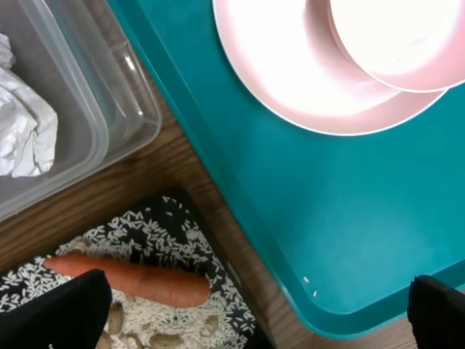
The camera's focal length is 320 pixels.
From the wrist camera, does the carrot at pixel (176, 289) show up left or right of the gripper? Left
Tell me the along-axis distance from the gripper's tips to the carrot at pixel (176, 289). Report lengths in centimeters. 11.0cm
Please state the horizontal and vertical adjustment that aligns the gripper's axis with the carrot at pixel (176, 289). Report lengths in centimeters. Left by 6.5cm / down by 11.6cm
